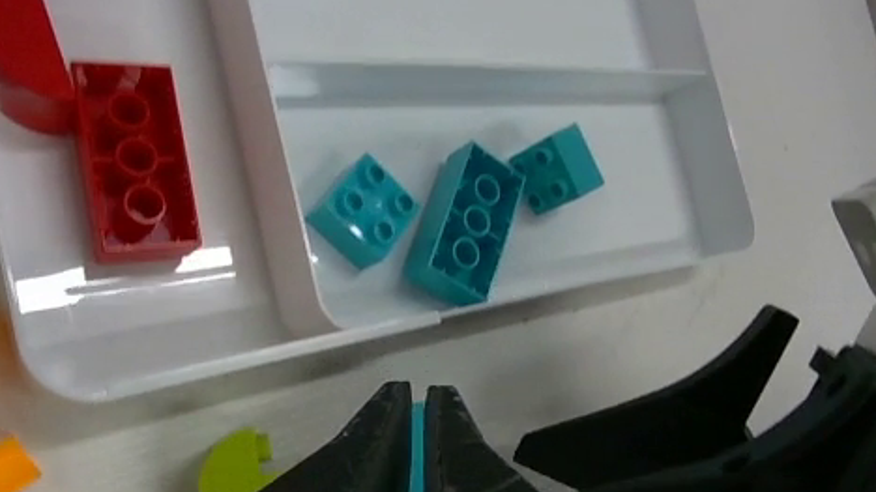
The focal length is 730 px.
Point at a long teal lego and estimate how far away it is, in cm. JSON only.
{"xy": [455, 255], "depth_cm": 31.1}
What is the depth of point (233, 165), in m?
0.278
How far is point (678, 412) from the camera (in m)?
0.292
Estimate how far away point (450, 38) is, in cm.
34.6
